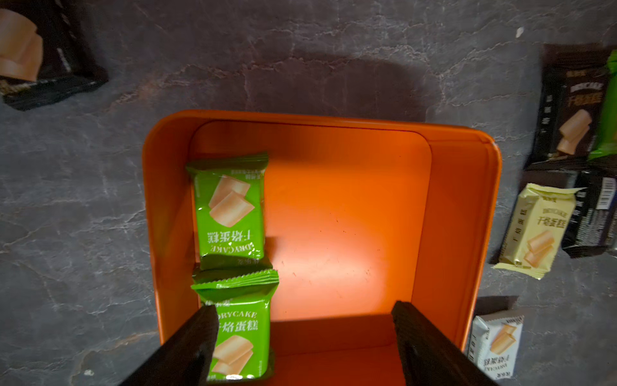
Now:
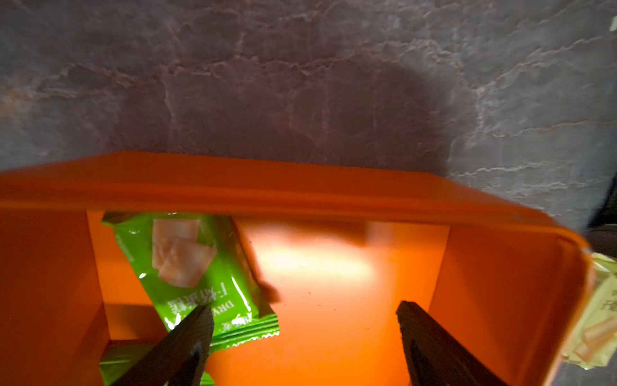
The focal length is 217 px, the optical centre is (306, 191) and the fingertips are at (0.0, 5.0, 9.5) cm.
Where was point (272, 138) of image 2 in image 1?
[311, 110]
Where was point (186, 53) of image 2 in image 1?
[259, 56]
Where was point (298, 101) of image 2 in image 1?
[327, 85]
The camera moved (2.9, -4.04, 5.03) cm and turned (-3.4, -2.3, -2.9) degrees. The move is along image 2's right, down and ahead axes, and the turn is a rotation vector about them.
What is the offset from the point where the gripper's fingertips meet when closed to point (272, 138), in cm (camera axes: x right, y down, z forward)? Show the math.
Match in image 1: (311, 110)
Lens distortion: small
Without the rotation = (311, 110) rotated by (3.4, 2.3, 2.9) degrees = (324, 95)
Shift in x = 324 - 272 = 52 px
Pixels from centre = 324 - 306 = 18 px
Depth = (focal length * move right - pixels from centre * move ahead) / shift = (217 * 2.9 - 18 * 5.03) / 52 = (629.3 - 90.54) / 52 = 538.76 / 52 = 10.4 cm
Right of the camera: about -1.6 cm
Down from the camera: about -2.3 cm
From the fingertips = (right, down, depth) - fingertips = (-1.6, -2.3, 10.4) - (0.0, 5.0, 9.5) = (-1.6, -7.3, 0.9) cm
Between the fingers? no
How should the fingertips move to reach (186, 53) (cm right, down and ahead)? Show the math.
Match in image 1: (259, 56)
Lens distortion: small
Without the rotation = (259, 56) rotated by (3.4, 2.3, 2.9) degrees = (274, 36)
Shift in x = 274 - 186 = 88 px
Pixels from centre = 274 - 306 = -32 px
Depth = (focal length * move right - pixels from centre * move ahead) / shift = (217 * 2.9 - (-32) * 5.03) / 88 = (629.3 - (-160.96)) / 88 = 790.26 / 88 = 9.0 cm
Right of the camera: about -5.0 cm
Down from the camera: about -5.4 cm
From the fingertips = (right, down, depth) - fingertips = (-5.0, -5.4, 9.0) - (0.0, 5.0, 9.5) = (-5.0, -10.4, -0.5) cm
Between the fingers? no
